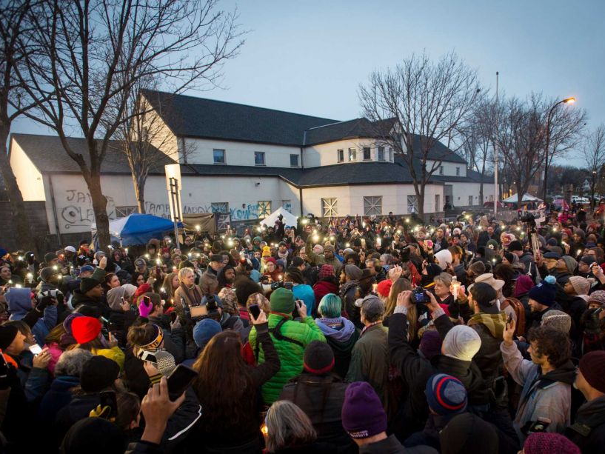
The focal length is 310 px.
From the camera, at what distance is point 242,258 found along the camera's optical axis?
8.15m

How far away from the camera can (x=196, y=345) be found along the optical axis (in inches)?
149

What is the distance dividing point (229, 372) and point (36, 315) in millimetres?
3980

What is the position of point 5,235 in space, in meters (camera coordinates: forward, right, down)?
(18.73, -17.04, 0.49)

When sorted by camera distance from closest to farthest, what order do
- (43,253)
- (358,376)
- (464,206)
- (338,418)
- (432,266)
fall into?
(338,418), (358,376), (432,266), (43,253), (464,206)

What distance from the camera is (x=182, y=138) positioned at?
27.8 m

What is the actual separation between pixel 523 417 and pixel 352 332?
177 centimetres

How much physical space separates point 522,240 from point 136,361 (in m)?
13.5

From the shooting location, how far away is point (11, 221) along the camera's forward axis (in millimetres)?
18847

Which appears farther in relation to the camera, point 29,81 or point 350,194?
point 350,194

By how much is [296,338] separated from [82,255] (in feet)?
34.9

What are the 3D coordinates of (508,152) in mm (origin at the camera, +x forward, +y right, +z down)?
(26438, 17921, -6463)

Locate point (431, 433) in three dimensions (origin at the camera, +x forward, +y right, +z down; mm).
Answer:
(2267, 952, 1520)

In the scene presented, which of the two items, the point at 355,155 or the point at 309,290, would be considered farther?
the point at 355,155

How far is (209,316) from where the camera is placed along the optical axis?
4111mm

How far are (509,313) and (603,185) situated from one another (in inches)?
2284

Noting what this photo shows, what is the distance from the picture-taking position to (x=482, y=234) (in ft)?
36.8

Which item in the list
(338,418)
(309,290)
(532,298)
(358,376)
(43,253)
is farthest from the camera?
(43,253)

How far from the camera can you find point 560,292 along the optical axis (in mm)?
4459

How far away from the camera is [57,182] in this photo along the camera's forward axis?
21.3 m

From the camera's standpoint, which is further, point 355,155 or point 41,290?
point 355,155

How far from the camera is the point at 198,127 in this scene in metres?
29.9

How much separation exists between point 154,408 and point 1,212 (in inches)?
920
